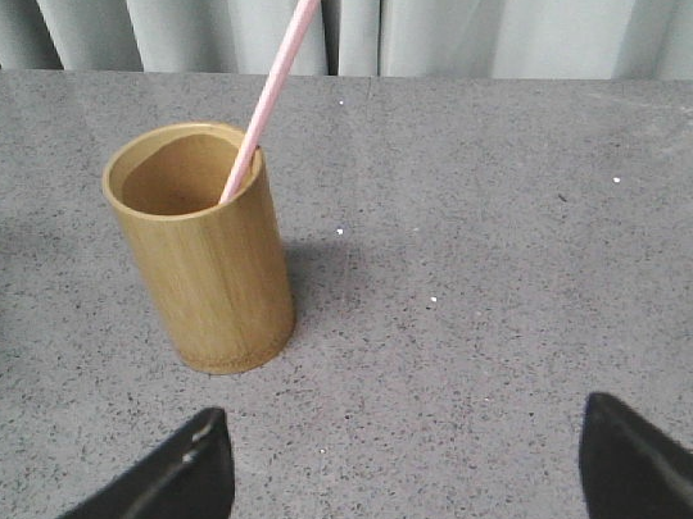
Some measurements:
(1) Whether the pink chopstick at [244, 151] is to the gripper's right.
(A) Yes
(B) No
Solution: B
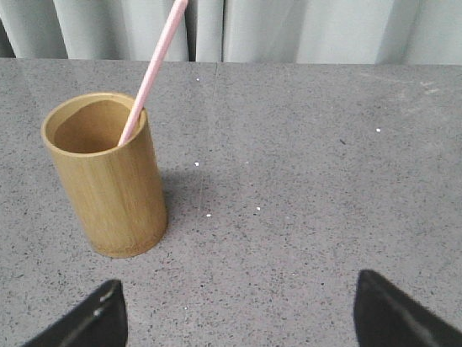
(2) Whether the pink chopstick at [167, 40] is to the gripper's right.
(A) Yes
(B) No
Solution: B
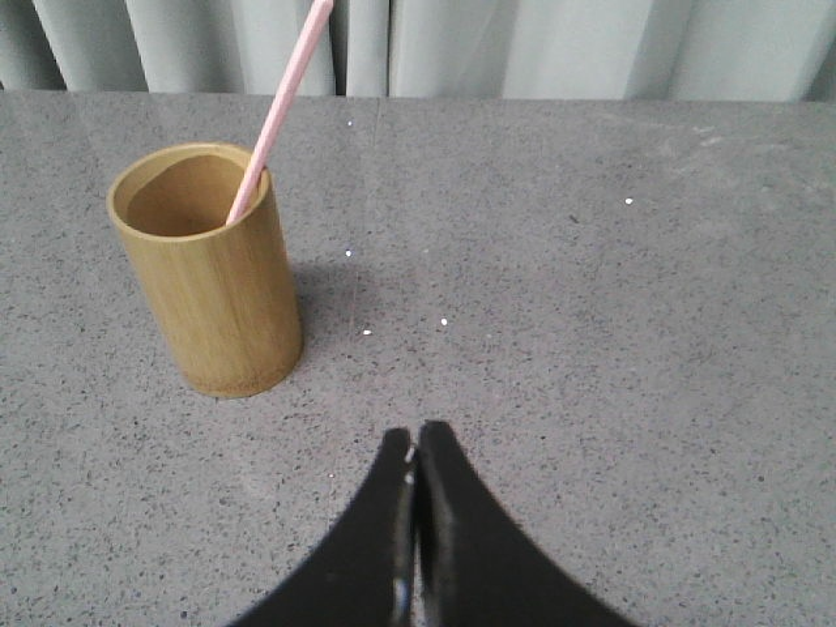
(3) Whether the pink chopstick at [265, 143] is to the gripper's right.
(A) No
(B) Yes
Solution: A
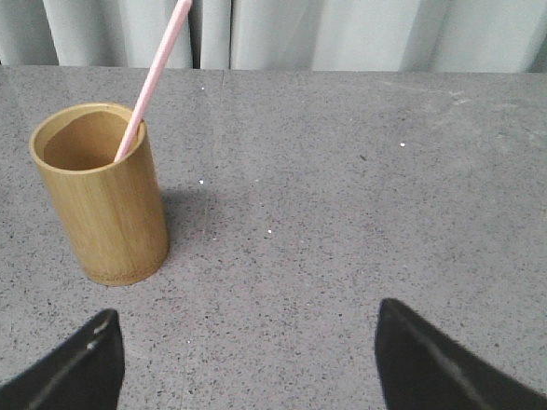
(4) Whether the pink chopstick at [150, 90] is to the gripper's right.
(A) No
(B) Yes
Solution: A
